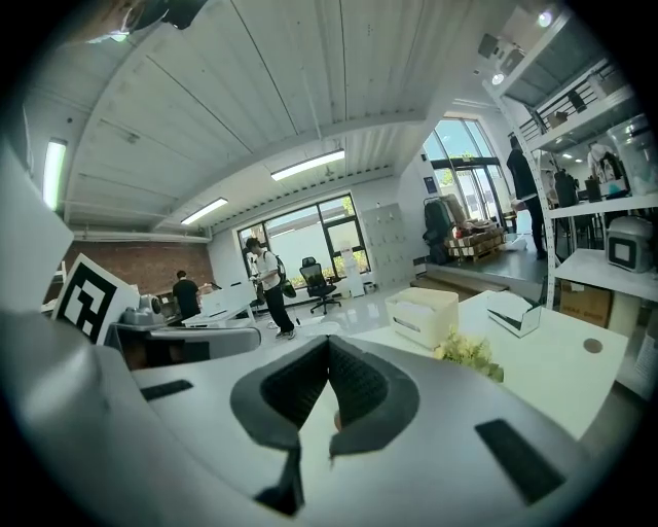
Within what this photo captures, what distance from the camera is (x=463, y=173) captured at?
3453mm

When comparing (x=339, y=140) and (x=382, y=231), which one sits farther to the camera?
(x=382, y=231)

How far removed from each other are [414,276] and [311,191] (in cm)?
313.7

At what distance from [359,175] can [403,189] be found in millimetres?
1173

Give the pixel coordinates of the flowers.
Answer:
[468, 354]

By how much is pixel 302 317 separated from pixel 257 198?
9.512 feet

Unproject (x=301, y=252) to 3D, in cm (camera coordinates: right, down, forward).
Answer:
(-73.4, -23.8, 418.3)

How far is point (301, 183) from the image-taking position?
335.0cm

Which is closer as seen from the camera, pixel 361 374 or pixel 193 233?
pixel 361 374

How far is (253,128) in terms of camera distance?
145.0cm

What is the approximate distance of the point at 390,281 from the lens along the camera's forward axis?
10.604 feet

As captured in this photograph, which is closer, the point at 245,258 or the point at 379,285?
the point at 379,285

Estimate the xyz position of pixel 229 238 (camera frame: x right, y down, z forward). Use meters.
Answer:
(-2.870, -0.672, 4.048)

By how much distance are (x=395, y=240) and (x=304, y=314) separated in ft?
8.130

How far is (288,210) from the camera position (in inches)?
157.67

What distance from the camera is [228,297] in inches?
62.85

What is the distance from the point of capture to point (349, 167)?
313.1cm

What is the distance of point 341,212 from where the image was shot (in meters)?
4.012
